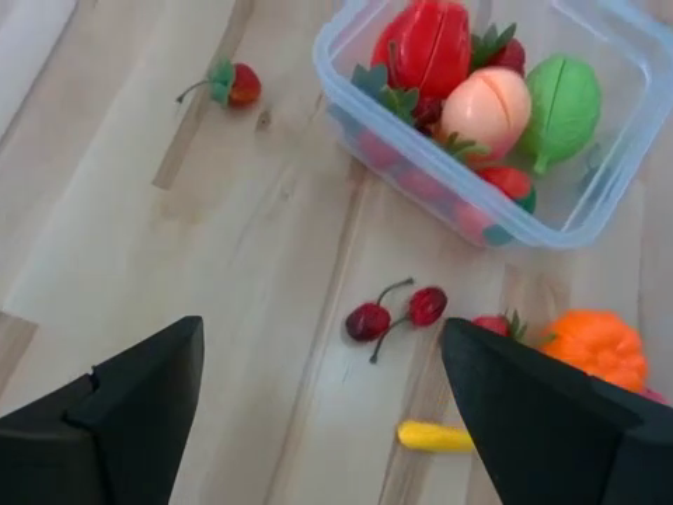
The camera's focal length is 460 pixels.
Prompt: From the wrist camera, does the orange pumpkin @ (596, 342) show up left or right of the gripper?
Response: Right.

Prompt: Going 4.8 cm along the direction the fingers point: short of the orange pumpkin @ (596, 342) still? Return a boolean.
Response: True

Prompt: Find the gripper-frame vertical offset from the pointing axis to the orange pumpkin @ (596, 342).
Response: Down 6.5 cm.

